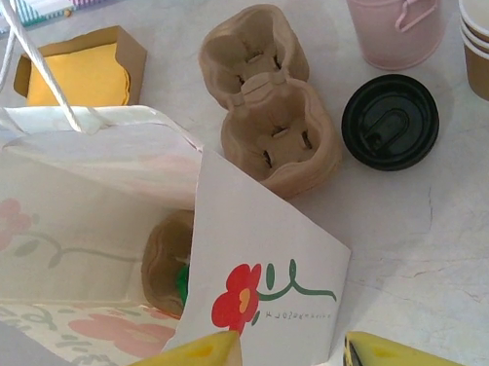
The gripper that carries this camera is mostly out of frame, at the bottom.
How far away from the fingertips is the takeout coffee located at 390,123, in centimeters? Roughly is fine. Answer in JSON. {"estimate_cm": 33}
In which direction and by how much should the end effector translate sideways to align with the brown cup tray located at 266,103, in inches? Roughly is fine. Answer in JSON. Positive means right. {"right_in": -1}
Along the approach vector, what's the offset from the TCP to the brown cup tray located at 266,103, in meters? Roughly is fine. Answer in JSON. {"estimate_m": 0.32}
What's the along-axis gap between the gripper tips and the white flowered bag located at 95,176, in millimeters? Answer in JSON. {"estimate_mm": 230}
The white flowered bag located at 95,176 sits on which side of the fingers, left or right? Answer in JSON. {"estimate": "left"}
